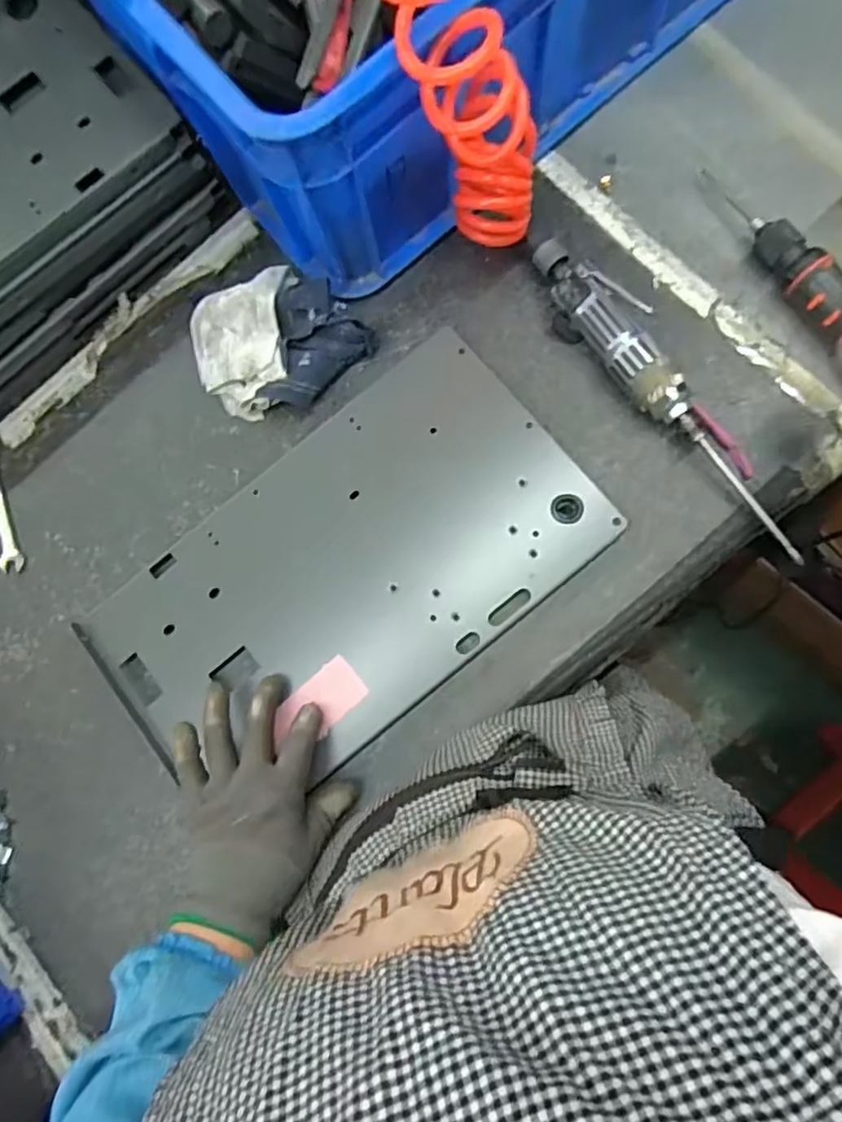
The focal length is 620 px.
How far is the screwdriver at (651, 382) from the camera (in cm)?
51.6
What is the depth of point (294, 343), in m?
0.53
